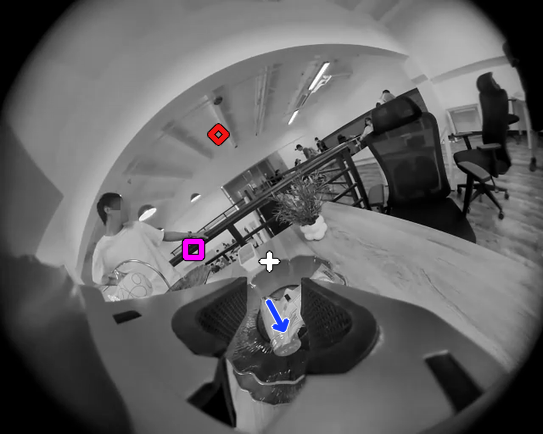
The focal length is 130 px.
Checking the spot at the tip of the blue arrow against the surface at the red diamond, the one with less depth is the spot at the tip of the blue arrow.
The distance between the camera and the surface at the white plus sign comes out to 59.8cm.
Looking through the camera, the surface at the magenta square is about 104.9cm away.
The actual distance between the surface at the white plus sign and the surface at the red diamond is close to 490.3cm.
